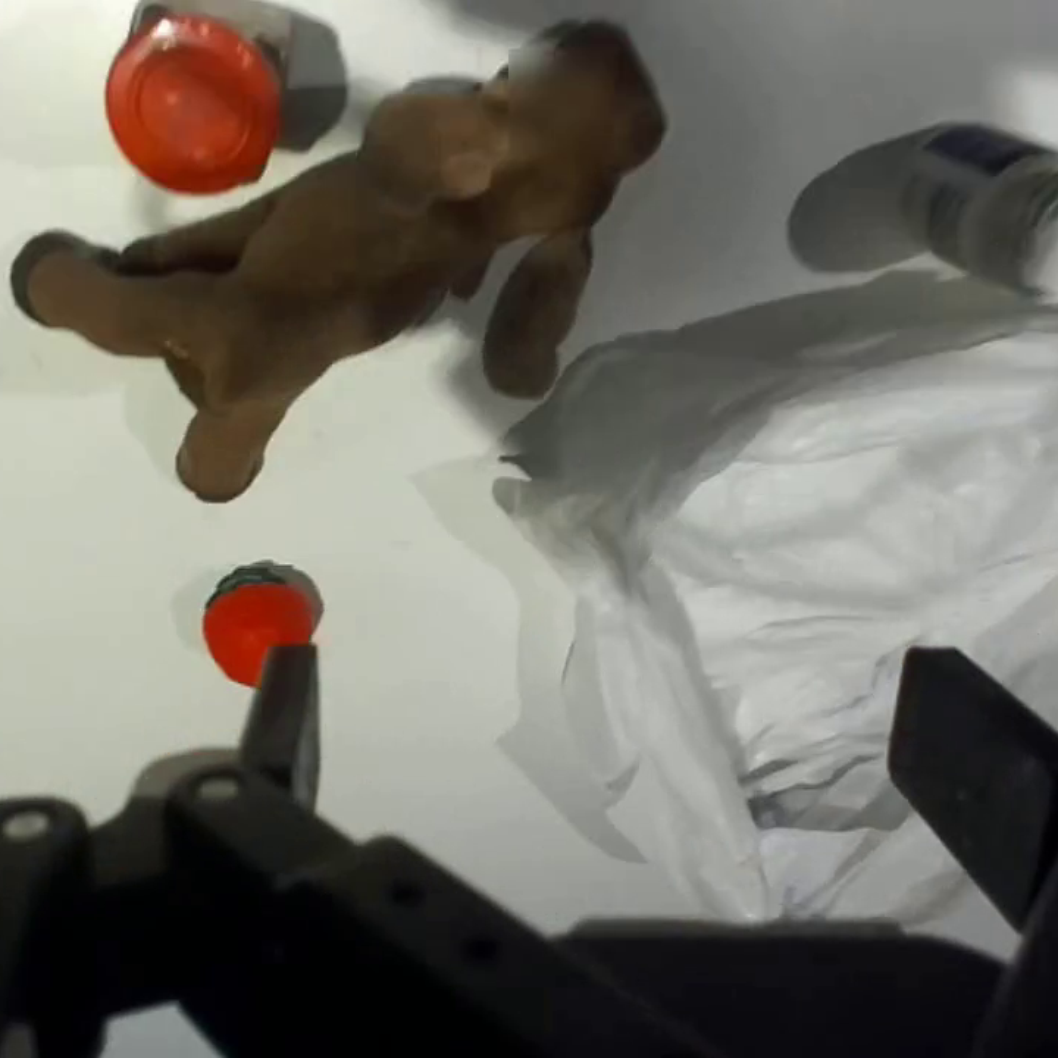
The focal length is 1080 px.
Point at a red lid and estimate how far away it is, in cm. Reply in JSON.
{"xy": [190, 78], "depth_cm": 27.8}
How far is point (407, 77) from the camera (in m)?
0.373
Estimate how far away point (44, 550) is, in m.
0.458
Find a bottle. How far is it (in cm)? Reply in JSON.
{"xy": [1013, 207], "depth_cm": 33.6}
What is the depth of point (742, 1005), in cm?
8.7
